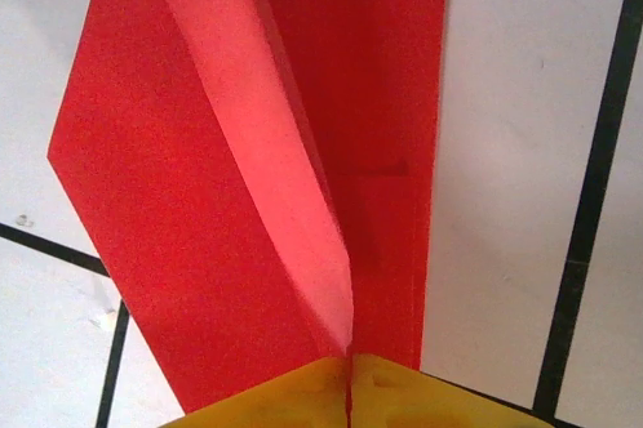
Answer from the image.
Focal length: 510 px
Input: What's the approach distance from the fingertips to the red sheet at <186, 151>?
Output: That'd be 4.7 cm.
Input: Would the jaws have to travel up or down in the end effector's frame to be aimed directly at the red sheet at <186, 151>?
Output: Go up.
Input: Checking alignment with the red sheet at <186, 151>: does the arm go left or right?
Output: Should be left.
